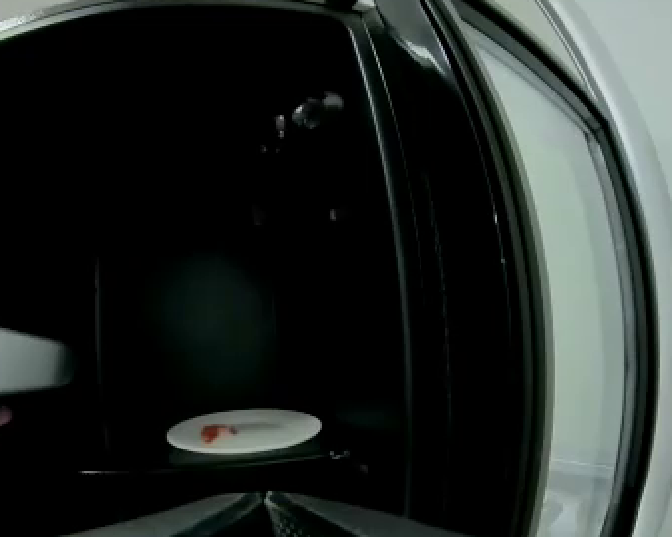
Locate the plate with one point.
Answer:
(247, 430)

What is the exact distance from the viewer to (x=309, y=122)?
233 millimetres

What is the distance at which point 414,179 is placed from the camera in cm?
17.7

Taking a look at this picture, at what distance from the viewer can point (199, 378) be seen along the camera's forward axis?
1.210ft

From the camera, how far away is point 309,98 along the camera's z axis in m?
0.225

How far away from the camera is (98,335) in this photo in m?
0.340

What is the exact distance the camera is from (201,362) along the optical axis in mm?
375
